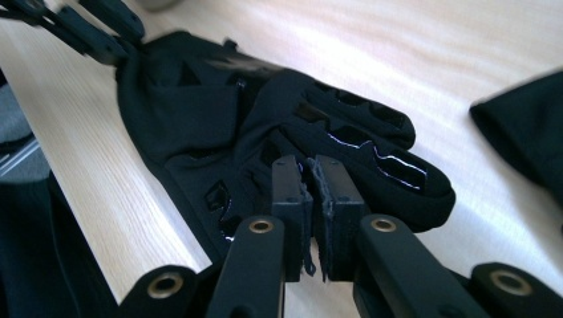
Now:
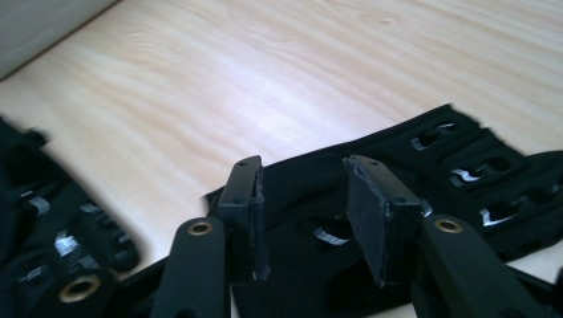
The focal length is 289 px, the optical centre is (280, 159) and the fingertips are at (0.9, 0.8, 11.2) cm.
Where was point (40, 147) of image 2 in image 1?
[236, 50]
